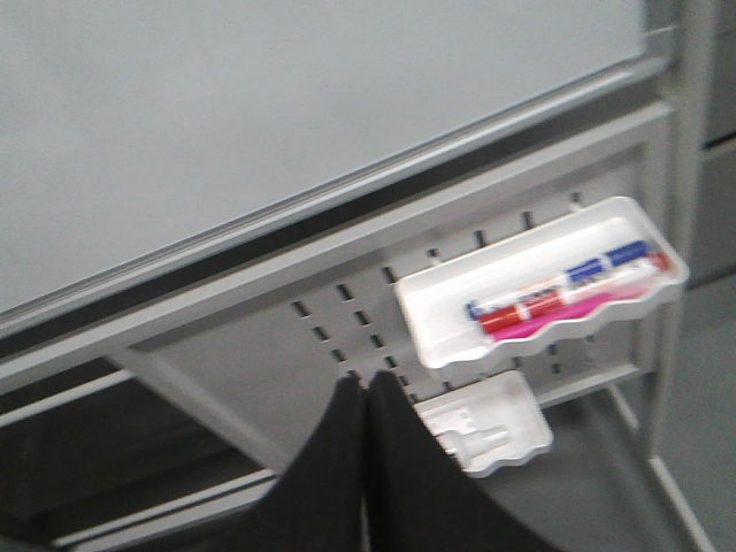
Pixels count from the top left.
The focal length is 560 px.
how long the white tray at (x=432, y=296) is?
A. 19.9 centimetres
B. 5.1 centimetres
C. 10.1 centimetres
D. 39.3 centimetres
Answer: A.
